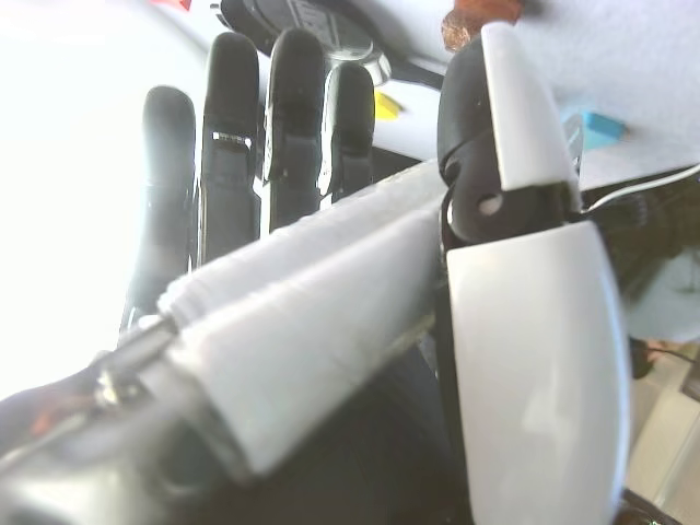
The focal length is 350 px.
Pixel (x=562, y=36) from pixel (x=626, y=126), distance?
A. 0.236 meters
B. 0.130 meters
B.

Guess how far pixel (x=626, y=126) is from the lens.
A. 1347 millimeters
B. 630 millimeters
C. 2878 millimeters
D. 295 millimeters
D.

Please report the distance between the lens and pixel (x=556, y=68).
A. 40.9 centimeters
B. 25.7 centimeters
B.

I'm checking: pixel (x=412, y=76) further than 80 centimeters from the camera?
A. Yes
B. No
B.

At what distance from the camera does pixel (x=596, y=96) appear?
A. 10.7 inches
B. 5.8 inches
A.

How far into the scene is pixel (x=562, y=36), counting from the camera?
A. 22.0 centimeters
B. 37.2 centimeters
A.

